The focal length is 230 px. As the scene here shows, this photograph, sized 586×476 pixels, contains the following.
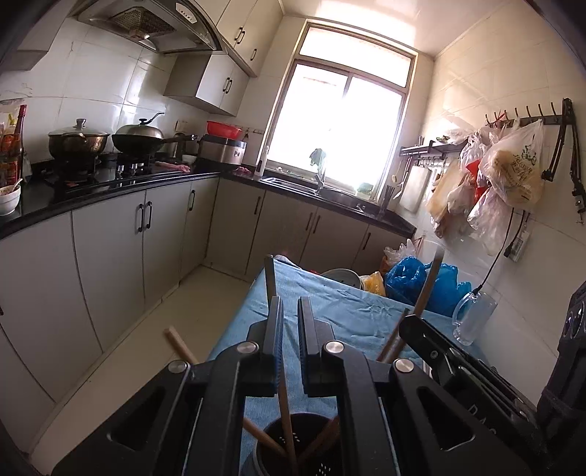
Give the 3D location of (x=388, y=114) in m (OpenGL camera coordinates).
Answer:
(0.897, 1.203, -1.689)

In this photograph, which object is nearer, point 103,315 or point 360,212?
point 103,315

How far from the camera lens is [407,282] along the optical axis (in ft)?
2.64

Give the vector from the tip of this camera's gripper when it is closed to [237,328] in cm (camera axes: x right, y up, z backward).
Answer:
(-8.7, -10.2, -21.2)

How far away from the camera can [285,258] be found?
2.210 feet

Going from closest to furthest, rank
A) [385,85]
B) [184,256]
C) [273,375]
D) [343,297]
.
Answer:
[273,375] → [343,297] → [184,256] → [385,85]

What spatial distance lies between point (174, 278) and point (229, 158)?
0.88m

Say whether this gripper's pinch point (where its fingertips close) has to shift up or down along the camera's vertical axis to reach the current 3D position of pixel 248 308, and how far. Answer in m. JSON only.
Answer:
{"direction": "down", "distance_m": 0.082}

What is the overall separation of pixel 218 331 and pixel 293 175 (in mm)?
1422

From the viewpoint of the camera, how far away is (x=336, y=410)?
24.4cm

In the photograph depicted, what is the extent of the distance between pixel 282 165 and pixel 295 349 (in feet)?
6.22

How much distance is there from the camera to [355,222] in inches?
56.91

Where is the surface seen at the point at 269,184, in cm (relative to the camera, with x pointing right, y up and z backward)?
(-14.1, 40.1, -145.0)

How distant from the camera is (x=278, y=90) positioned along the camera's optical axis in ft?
5.51

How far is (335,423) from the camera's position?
0.13 metres

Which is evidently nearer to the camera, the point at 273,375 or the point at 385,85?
the point at 273,375

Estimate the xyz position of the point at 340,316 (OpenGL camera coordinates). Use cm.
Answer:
(10.7, -15.4, -46.3)

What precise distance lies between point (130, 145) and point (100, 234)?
1.625 feet

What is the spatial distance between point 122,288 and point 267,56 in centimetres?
216.7

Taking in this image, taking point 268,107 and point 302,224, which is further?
point 268,107

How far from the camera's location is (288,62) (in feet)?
5.15

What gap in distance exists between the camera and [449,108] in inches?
43.27

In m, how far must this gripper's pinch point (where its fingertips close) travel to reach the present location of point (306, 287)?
0.41

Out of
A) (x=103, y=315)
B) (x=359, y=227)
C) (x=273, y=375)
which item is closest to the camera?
(x=273, y=375)

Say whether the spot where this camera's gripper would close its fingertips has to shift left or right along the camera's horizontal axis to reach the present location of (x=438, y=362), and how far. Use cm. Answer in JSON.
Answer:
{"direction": "right", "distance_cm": 7.8}

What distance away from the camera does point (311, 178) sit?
1.99 meters

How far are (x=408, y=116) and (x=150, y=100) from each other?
2.06m
